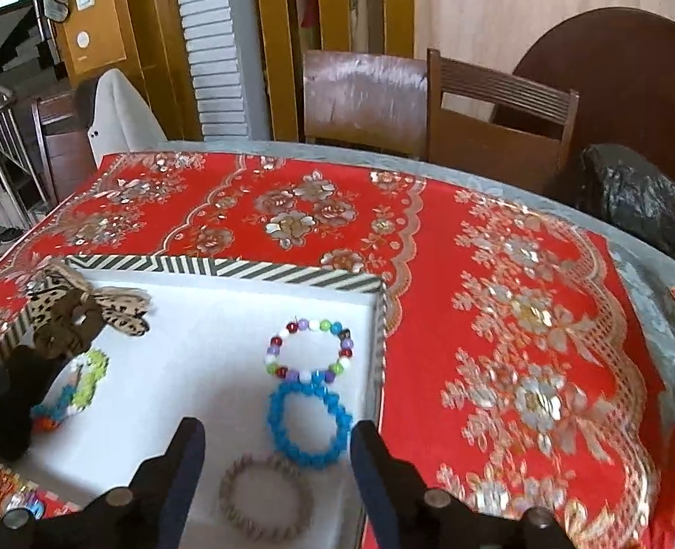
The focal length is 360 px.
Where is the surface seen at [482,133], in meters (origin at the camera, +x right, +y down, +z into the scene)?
(0.360, -0.348, 0.788)

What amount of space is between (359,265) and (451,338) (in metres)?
0.116

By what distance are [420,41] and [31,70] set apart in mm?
3530

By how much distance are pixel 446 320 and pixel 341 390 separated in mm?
120

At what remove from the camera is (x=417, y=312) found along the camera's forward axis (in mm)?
318

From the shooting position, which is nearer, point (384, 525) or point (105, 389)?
point (384, 525)

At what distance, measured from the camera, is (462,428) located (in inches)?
9.23

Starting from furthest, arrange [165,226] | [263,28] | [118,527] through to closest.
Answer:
[263,28]
[165,226]
[118,527]

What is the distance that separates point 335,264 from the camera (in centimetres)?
36.0

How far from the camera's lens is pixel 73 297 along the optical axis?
0.271 m

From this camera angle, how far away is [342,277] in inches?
11.74

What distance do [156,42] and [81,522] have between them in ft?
4.248

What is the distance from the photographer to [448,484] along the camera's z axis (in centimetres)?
20.3

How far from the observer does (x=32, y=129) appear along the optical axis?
153.8 cm

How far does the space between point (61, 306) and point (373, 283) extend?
0.924 ft

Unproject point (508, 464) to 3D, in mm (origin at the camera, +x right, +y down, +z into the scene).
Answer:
(129, 127, 213)

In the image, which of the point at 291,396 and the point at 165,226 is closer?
the point at 291,396

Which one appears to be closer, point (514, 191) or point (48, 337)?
point (48, 337)

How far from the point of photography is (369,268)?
1.177 feet

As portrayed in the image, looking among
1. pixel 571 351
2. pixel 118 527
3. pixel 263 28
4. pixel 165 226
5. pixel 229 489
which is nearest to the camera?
pixel 118 527

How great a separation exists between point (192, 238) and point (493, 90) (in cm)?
76.8

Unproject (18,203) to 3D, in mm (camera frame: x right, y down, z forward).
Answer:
(-1939, -558, 1594)

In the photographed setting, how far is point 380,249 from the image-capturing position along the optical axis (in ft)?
1.255
